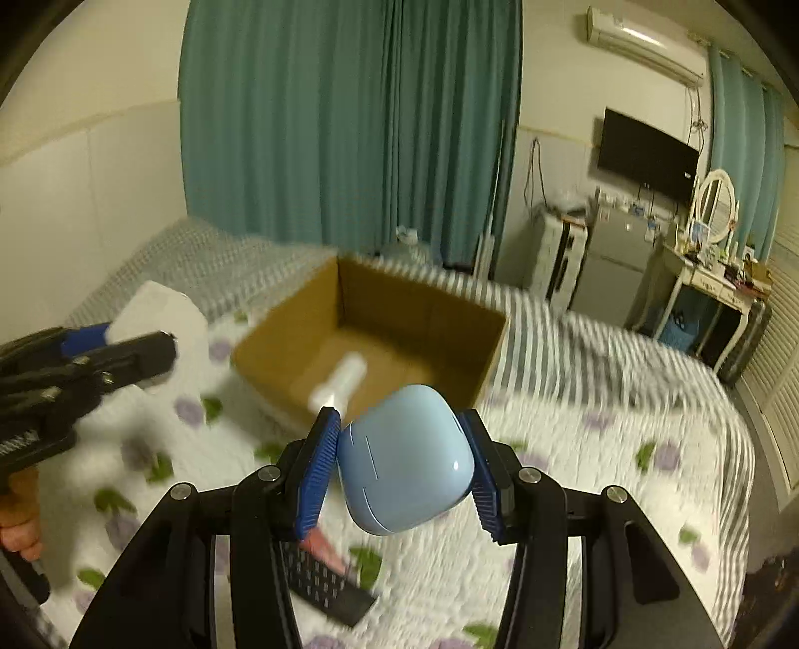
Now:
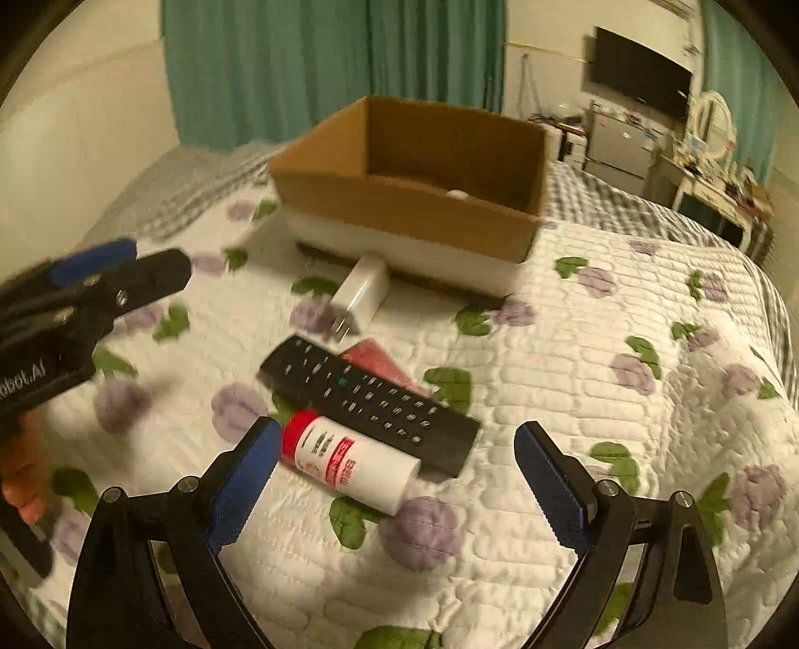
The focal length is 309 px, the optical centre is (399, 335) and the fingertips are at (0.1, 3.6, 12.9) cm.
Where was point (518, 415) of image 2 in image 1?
[409, 594]
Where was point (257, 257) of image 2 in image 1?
[229, 410]
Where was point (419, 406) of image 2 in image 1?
[332, 581]
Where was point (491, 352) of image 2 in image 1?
[402, 541]
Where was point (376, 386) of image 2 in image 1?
[304, 560]
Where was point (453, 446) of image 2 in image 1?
[355, 606]
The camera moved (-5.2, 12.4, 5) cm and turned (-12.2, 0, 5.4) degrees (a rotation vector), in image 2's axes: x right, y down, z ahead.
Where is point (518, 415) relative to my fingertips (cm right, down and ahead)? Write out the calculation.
In image 1: (409, 594)
Lens distortion: large, but it mostly cancels out here
With the camera's turn undone = (409, 594) rotated by (12.2, 0, -5.4) degrees = (426, 496)
Shift in x = 426 - 518 = -92 px
Pixels from centre = 426 - 399 = 27 px
Depth = (focal length * move right - pixels from centre * move ahead) / shift = (309 * (-5.2) - 27 * 5) / (-92) = (-1606.8 - 135) / (-92) = -1741.8 / (-92) = 18.9 cm
Right of the camera ~ 7.8 cm
Down from the camera ~ 5.3 cm
From the fingertips = (right, down, depth) - fingertips = (7.8, 5.3, 18.9) - (0.1, 3.6, 12.9) = (7.7, 1.7, 6.0) cm
If I closed now, would that point be between the fingertips? no
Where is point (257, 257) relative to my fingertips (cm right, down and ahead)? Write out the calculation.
In image 1: (229, 410)
Lens distortion: too large to triangulate
Estimated depth ~ 29.5 cm
Right of the camera ~ -15.0 cm
Down from the camera ~ -8.3 cm
From the fingertips = (right, down, depth) - fingertips = (-15.0, -8.3, 29.5) - (0.1, 3.6, 12.9) = (-15.1, -11.9, 16.6) cm
If I closed now, would that point be between the fingertips? no
